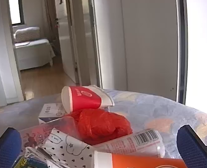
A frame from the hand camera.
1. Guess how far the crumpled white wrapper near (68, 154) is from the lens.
The depth is 22.4 cm.
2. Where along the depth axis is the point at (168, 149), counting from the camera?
27.9 cm or so.
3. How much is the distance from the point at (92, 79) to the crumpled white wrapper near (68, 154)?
~123.9 cm
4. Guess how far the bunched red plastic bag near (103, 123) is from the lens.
Approximately 27.7 cm.
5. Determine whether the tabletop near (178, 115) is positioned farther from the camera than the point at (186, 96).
nope
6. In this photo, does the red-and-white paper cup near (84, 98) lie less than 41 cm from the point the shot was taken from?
yep
